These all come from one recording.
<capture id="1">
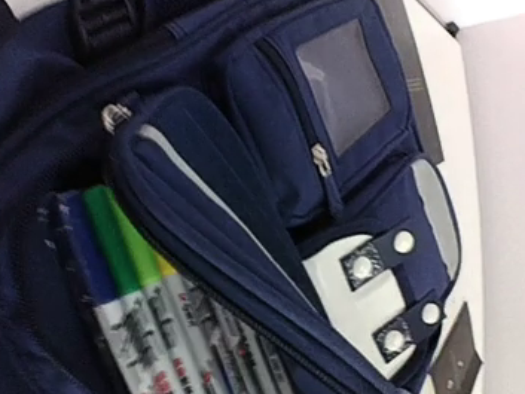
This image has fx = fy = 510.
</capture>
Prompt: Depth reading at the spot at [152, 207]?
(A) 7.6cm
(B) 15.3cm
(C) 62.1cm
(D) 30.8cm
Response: (B)

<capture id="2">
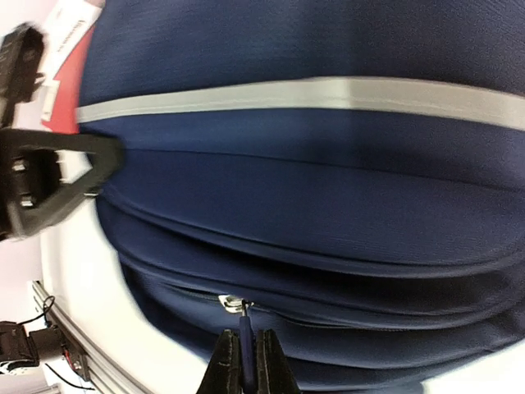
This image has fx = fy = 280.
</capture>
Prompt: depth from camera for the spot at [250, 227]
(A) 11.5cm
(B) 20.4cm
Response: (A)

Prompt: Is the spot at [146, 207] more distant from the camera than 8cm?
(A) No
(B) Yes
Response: (B)

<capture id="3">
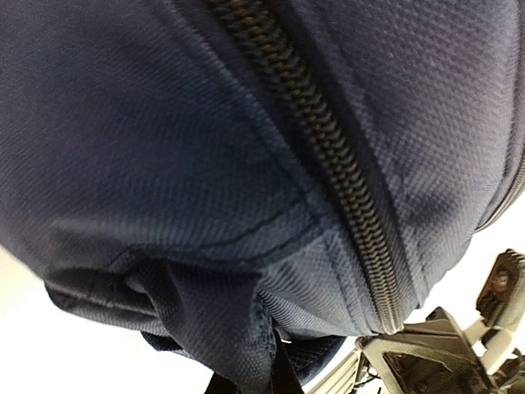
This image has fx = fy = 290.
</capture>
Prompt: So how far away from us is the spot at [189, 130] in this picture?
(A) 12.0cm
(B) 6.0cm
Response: (B)

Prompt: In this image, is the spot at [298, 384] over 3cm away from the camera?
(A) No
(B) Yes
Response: (B)

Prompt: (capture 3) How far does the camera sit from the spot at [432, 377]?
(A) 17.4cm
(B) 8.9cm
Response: (A)

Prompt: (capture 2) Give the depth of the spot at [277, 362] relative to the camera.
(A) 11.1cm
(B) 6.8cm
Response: (B)

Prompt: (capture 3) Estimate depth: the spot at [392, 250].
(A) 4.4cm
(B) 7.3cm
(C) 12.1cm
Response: (B)

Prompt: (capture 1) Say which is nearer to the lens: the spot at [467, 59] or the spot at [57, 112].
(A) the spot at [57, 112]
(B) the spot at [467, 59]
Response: (A)

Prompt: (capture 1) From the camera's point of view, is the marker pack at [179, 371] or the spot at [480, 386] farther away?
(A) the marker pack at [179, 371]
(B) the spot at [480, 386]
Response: (B)

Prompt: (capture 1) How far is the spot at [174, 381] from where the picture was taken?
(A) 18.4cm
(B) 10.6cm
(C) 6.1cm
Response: (A)

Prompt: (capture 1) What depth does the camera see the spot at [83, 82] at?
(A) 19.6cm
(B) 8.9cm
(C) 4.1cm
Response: (A)

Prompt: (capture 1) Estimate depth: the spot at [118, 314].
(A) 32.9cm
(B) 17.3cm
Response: (B)

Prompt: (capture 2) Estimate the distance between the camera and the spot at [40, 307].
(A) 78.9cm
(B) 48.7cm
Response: (B)

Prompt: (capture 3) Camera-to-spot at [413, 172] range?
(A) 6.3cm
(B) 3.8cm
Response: (A)

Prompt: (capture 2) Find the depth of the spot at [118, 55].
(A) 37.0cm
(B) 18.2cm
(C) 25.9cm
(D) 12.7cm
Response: (D)

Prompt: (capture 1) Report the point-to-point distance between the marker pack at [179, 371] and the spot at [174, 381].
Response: 0.5cm

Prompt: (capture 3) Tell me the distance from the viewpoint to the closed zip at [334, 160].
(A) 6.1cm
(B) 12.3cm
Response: (A)

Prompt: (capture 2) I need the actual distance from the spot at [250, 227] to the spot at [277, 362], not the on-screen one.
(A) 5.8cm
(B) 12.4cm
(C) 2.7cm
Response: (A)

